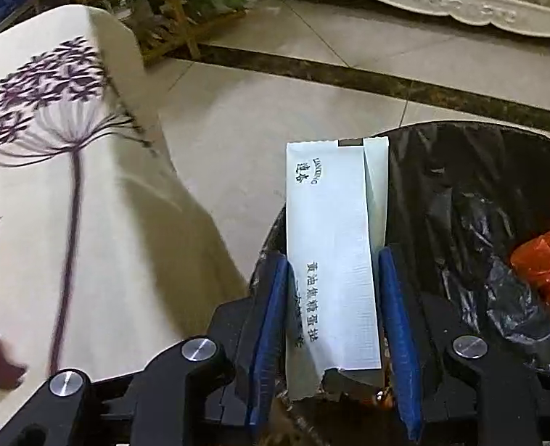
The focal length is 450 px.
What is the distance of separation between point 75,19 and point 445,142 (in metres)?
0.302

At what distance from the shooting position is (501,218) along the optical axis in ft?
1.045

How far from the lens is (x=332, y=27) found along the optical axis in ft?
4.471

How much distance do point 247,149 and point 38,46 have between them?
2.636ft

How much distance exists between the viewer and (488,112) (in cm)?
107.6

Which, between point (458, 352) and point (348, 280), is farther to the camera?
point (348, 280)

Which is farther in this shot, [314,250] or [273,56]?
[273,56]

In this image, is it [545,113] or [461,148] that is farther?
[545,113]

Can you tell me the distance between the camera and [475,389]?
70 millimetres

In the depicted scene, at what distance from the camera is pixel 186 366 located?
0.259 feet

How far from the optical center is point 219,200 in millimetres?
989

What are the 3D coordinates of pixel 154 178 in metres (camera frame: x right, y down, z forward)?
(-0.063, -0.022, 0.228)

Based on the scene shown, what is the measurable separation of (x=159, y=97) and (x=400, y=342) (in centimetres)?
125.3

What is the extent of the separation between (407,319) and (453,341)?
13 mm

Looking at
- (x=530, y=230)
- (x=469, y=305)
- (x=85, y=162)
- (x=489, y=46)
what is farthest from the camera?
(x=489, y=46)

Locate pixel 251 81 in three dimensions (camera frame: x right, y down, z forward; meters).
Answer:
(-0.073, -0.402, 1.230)

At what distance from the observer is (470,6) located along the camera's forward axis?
1.177 metres

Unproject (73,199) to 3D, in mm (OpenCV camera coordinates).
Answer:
(-91, -8, 186)

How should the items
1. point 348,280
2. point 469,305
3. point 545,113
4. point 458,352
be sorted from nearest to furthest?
point 458,352
point 348,280
point 469,305
point 545,113

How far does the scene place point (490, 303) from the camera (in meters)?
0.276

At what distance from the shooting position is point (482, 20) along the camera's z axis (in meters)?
1.194

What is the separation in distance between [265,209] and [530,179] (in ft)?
2.281
